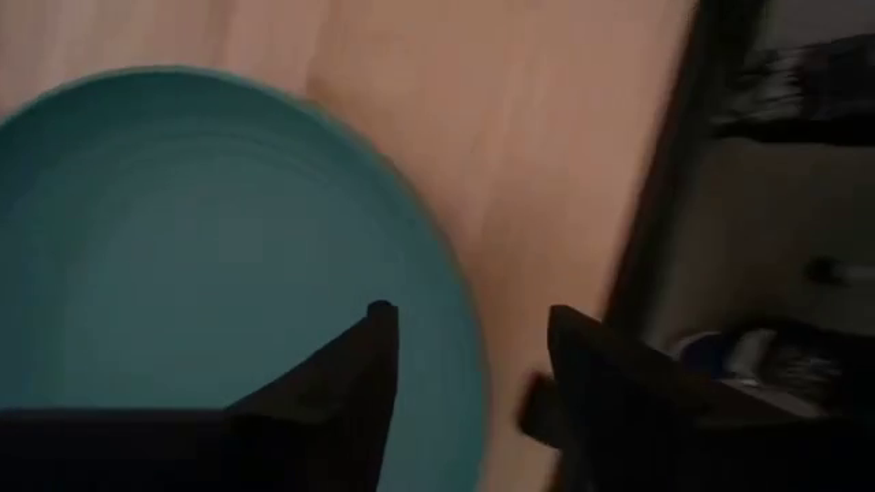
<question>How far are the tips of the gripper jaws from the large green plate at column 213, row 226?</question>
<answer>135 mm</answer>
